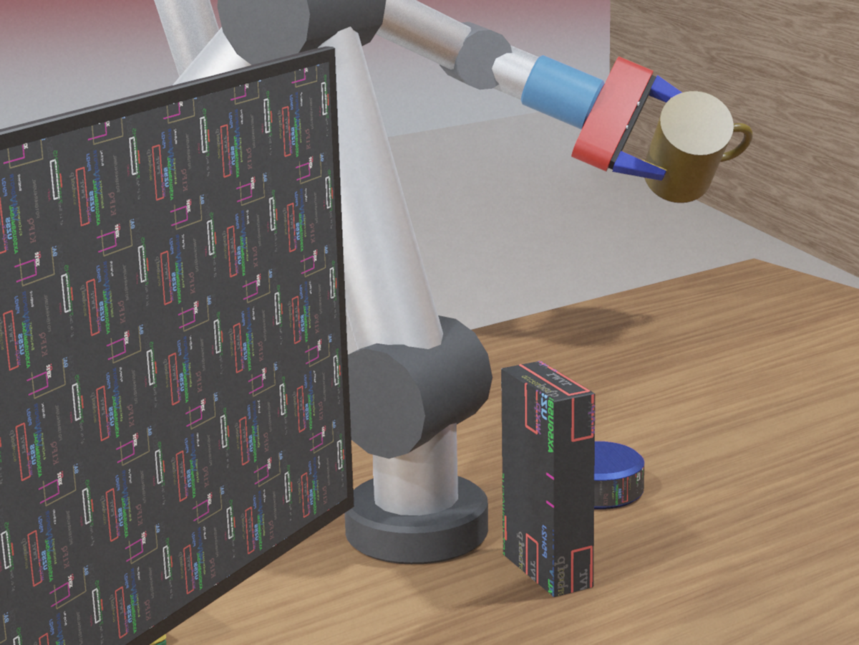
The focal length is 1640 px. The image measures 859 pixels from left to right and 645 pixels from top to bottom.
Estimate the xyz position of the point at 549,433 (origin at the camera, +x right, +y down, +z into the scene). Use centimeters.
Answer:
(9.4, 8.7, 128.1)

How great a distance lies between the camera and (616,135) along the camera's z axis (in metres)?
1.812

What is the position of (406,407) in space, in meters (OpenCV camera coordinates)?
(-0.019, 0.069, 1.336)

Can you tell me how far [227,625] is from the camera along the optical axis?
1.289 m

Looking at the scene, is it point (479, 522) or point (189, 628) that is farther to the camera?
point (479, 522)

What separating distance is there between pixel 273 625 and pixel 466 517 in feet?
0.649

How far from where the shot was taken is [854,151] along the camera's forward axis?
15.846 ft

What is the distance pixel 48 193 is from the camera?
0.880 m

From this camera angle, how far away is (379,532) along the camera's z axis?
1.376 meters

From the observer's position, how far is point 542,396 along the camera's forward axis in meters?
1.282

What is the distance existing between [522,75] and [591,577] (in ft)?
2.286

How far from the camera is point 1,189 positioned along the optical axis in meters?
0.850

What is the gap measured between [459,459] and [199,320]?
2.042 feet

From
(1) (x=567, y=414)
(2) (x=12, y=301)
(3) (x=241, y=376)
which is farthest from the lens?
(1) (x=567, y=414)

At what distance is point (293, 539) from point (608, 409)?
641 millimetres

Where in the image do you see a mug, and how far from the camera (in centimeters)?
(692, 145), 176.7 centimeters

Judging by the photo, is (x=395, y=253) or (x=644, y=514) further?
(x=644, y=514)

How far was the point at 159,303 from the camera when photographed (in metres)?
0.974
